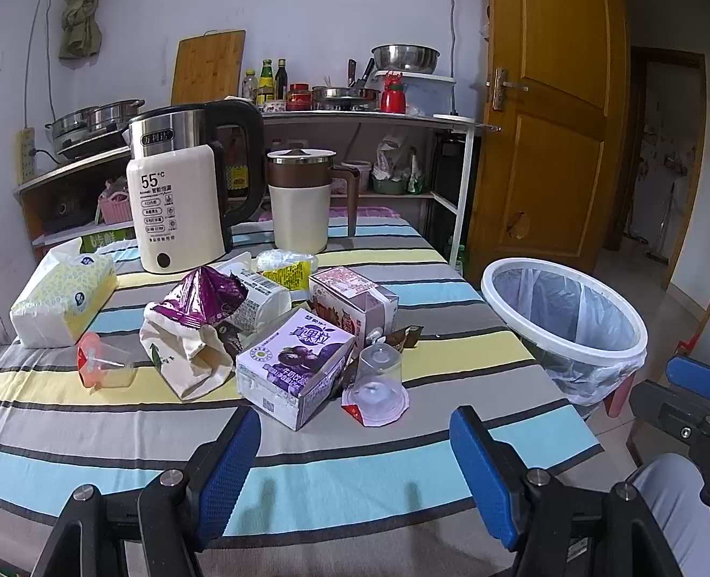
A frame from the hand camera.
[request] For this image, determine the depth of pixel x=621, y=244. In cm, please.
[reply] 232.7 centimetres
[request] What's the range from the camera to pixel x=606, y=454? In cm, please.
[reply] 16.8 centimetres
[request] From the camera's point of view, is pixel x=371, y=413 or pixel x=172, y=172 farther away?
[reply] pixel x=172, y=172
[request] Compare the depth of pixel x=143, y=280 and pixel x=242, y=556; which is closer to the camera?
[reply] pixel x=242, y=556
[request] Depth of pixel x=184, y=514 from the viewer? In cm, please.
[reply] 5.7 centimetres
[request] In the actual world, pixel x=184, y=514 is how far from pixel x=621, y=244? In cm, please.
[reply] 343.7 centimetres
